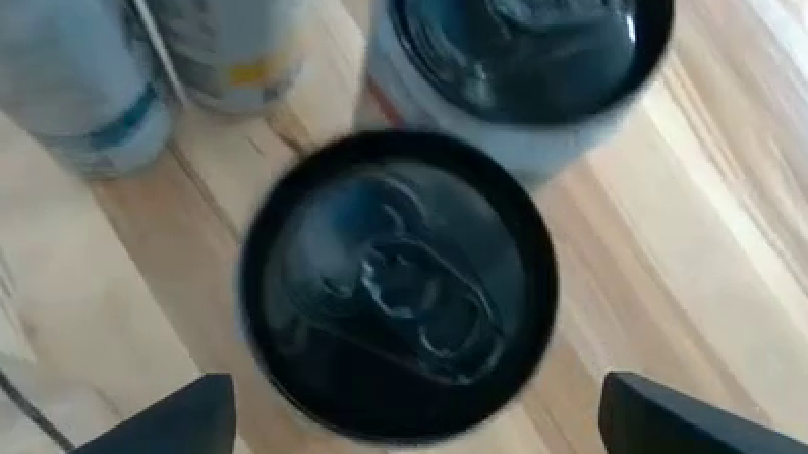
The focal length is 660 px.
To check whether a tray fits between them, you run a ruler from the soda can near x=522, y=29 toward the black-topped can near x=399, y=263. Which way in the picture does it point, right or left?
left
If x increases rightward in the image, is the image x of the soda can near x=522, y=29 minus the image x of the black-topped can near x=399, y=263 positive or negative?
positive
